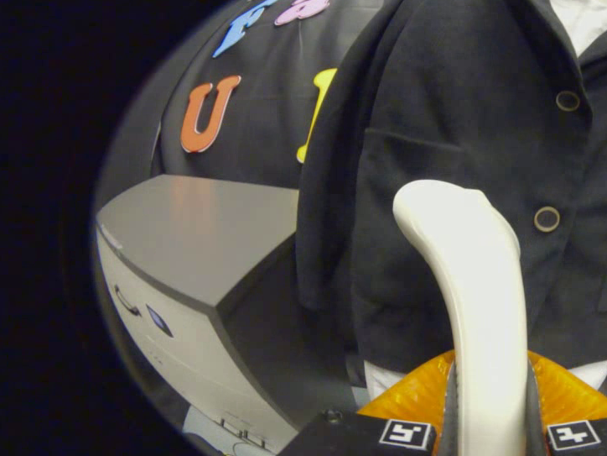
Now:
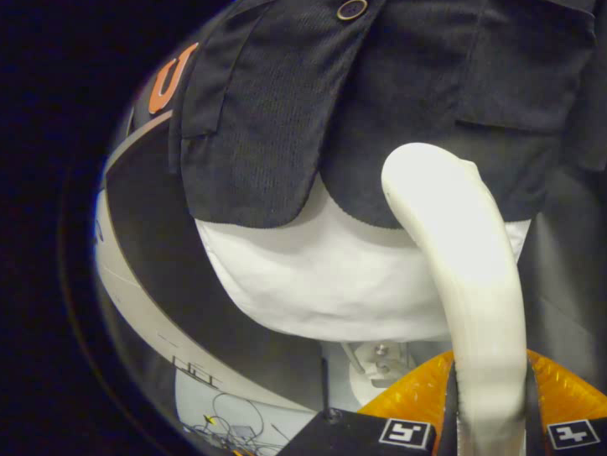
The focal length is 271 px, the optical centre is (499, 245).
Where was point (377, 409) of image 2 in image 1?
on the gripper
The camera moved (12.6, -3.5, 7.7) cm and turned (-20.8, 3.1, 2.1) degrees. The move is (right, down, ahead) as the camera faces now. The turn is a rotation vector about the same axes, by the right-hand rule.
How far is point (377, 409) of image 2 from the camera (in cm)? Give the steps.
Match in image 1: it moves with the camera, so can't triangulate
Estimated depth: about 7.2 cm
